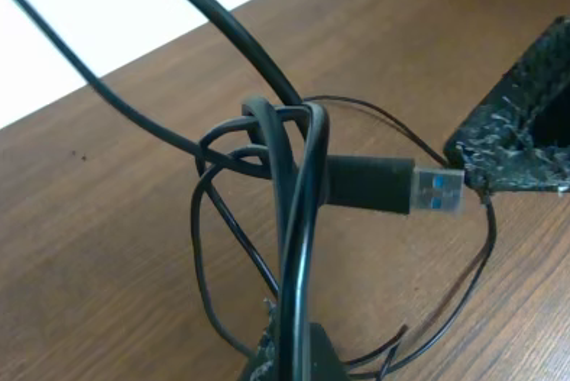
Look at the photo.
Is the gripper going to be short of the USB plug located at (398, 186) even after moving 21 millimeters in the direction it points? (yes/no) yes
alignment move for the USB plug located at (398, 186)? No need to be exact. 25 millimeters to the right, 18 millimeters up
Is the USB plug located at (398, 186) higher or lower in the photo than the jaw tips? higher
